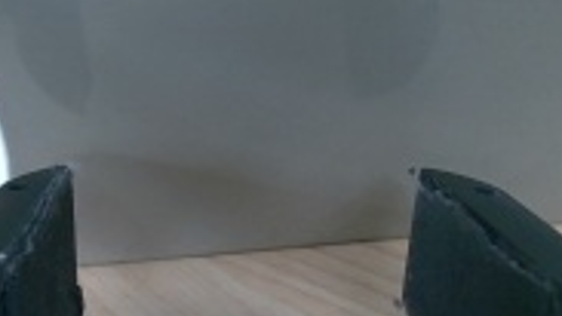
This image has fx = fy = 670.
Input: So how far away from us is the spot at pixel (x=161, y=32) in this picture? I need it in m.
Output: 0.080 m
Input: Please tell me whether the spot at pixel (x=376, y=308) or the spot at pixel (x=471, y=84) is farther from the camera.
Output: the spot at pixel (x=376, y=308)
Input: Is distance camera to the spot at pixel (x=557, y=75) smaller than 0.06 m?
Output: no
Input: From where this photo was taken, how far away is the spot at pixel (x=262, y=75)? I need it in m.
Output: 0.088 m
Input: How far away from the viewer does the spot at pixel (x=142, y=118) sit? I need it in m.
Output: 0.090 m
Input: Guess how far the spot at pixel (x=551, y=96) is from the lens. I need it in m.
Output: 0.100 m
